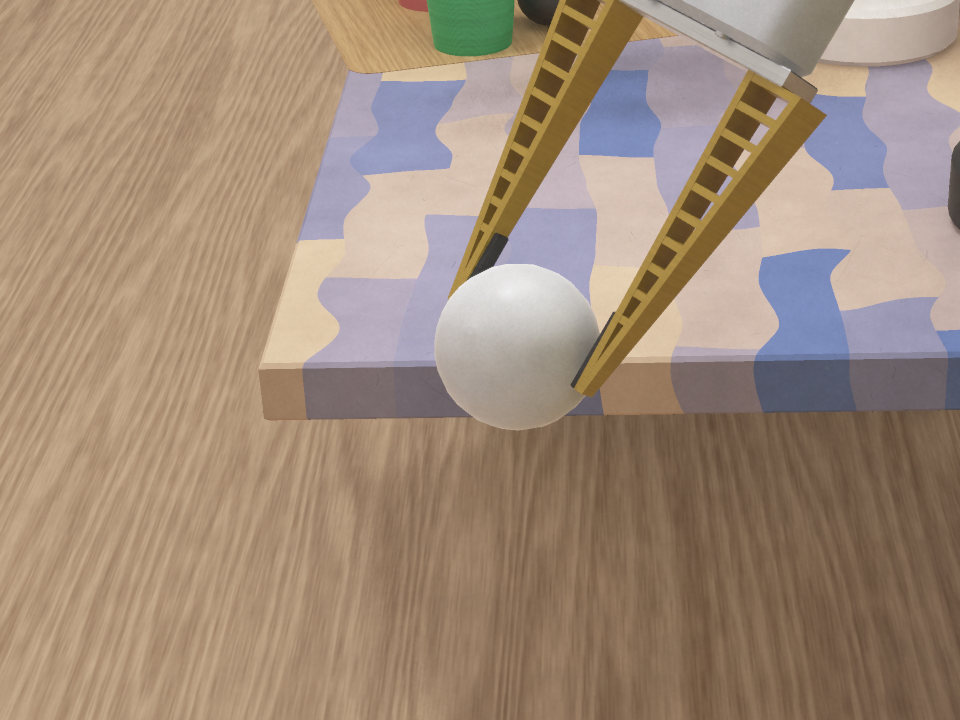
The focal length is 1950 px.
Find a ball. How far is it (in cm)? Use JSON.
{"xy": [515, 345], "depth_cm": 63.6}
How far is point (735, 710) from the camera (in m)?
1.690
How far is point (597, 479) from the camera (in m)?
2.029
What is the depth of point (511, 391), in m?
0.641
